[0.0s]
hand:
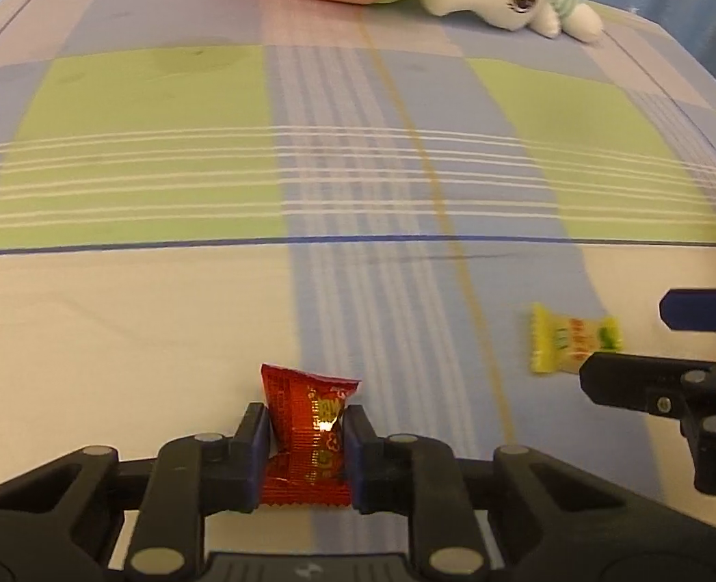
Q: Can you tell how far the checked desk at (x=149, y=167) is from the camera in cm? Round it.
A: 24
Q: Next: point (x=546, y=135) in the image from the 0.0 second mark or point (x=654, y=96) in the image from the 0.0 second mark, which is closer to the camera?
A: point (x=546, y=135) in the image from the 0.0 second mark
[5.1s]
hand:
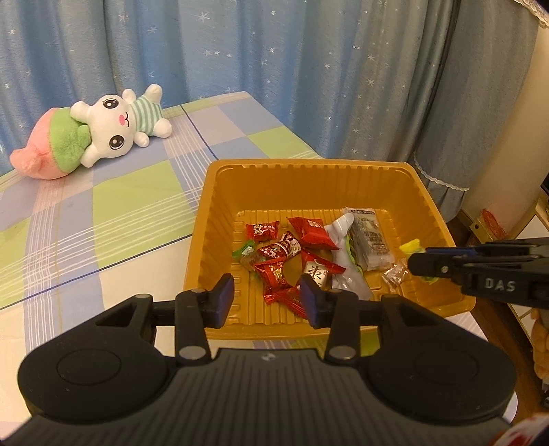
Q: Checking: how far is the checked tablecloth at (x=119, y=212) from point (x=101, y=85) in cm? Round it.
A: 38
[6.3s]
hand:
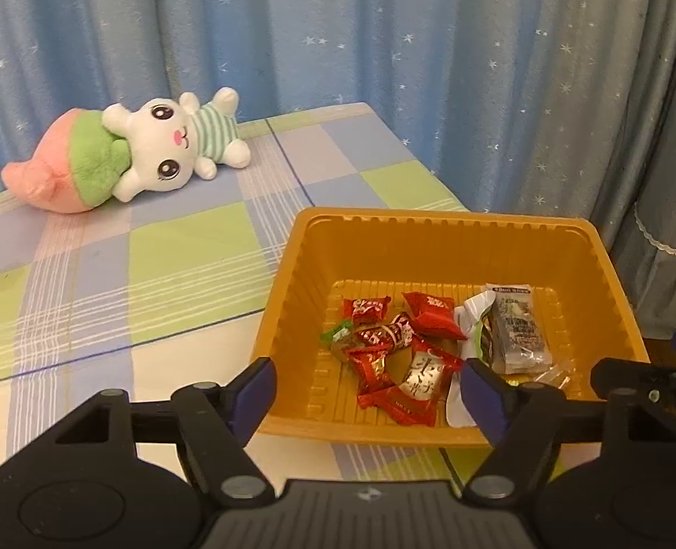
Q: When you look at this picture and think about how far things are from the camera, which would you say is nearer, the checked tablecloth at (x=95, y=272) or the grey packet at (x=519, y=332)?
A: grey packet
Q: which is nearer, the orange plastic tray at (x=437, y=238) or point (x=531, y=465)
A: point (x=531, y=465)
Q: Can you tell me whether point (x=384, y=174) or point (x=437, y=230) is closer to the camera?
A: point (x=437, y=230)
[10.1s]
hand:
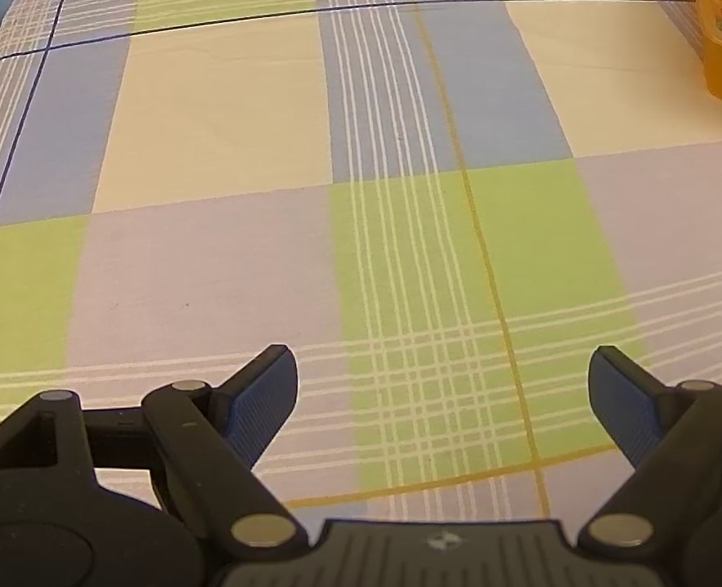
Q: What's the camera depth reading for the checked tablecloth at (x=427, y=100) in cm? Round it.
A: 38
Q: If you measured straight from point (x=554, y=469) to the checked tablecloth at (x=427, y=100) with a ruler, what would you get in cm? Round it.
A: 24
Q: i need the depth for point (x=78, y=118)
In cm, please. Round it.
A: 38
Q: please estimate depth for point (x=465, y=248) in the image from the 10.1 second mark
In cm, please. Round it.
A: 32
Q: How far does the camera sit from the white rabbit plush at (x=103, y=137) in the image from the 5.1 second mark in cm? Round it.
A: 37
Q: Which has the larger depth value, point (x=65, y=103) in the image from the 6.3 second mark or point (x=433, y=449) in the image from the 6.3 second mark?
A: point (x=65, y=103) in the image from the 6.3 second mark
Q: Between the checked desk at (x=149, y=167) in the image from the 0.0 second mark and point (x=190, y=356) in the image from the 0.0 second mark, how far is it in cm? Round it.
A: 11
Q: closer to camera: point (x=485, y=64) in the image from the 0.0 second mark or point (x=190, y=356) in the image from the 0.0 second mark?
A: point (x=190, y=356) in the image from the 0.0 second mark
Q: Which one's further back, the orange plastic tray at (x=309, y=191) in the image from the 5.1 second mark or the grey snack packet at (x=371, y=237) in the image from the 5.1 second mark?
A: orange plastic tray
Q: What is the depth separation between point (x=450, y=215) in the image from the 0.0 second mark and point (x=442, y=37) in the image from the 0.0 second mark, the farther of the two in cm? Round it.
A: 12
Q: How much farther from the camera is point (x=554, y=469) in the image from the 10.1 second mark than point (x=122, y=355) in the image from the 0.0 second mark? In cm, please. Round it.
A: 9
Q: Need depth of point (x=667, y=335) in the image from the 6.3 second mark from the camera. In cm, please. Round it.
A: 113
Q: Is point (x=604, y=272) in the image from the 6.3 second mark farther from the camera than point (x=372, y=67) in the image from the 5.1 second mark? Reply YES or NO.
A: NO.
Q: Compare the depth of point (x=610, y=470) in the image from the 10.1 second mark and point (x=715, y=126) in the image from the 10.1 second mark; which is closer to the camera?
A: point (x=610, y=470) in the image from the 10.1 second mark
